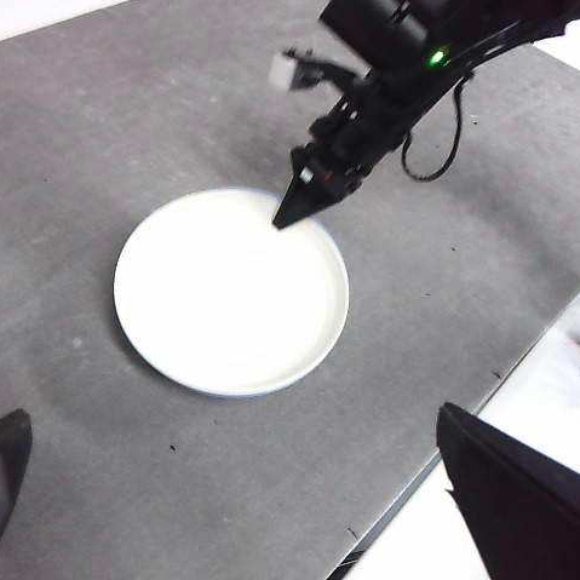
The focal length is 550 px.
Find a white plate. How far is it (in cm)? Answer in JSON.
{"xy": [231, 302], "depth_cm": 52.9}
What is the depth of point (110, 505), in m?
0.429
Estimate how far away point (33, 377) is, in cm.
48.7
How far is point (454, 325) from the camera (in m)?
0.567
